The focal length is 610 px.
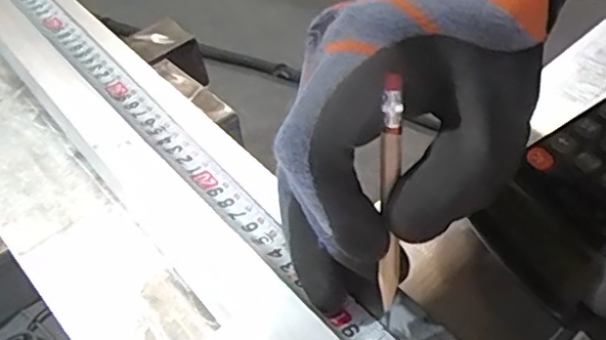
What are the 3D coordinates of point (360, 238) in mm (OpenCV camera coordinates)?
(20, 23, 208)

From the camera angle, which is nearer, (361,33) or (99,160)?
(361,33)

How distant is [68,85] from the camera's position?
42.1 centimetres

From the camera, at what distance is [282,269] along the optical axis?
0.261m

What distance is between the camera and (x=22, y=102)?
46.6cm

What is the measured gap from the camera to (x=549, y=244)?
10.47 inches

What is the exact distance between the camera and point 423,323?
0.795ft

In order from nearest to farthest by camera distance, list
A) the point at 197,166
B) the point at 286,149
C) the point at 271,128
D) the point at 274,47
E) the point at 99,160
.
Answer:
the point at 286,149
the point at 197,166
the point at 99,160
the point at 271,128
the point at 274,47

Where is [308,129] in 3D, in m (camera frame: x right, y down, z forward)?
(0.002, -0.013, 0.195)

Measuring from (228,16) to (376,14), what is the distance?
1.598 metres

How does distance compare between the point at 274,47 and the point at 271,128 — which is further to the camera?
the point at 274,47

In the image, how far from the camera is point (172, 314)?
32.5 cm

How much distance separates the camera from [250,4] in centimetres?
179.0

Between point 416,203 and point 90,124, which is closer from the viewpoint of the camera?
point 416,203

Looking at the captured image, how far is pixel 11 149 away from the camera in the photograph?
1.399 feet

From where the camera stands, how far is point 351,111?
201 mm

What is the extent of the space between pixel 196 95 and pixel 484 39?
34.7 cm

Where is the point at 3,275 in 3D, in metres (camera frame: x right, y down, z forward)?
(-0.212, 0.075, 0.431)

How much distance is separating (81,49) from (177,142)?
11.9cm

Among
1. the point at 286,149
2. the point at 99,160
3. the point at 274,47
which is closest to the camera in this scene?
the point at 286,149

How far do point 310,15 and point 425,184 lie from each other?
1686mm

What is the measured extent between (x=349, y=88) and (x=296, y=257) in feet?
0.253

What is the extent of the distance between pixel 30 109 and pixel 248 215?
25.8cm
